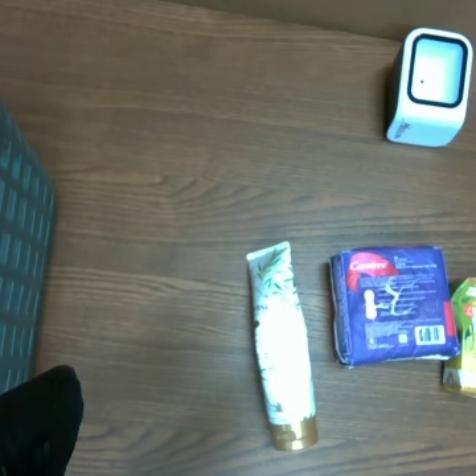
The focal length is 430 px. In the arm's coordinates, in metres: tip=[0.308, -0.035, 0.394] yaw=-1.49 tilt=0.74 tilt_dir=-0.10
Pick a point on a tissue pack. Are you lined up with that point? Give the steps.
Tissue pack: at (396, 324)
Spot straight below the gripper: (237, 363)
Gap right in the picture ≈ 0.163 m
Gap up in the picture ≈ 0.043 m
Picture right, in the arm's axes = (cos(yaw), sin(yaw)) = (cos(-1.49), sin(-1.49)) = (0.081, -0.997)
Picture up, in the arm's axes = (-sin(yaw), cos(yaw)) = (0.997, 0.081)
Move = gap right × picture right + gap up × picture up = 0.163 × (0.081, -0.997) + 0.043 × (0.997, 0.081) = (0.056, -0.159) m
New position = tip + move = (0.308, -0.035) + (0.056, -0.159) = (0.364, -0.194) m
Distance to move = √(0.056² + (-0.159)²) = 0.169 m
Lined up (within 0.02 m)? 0.169 ≥ 0.02, so no
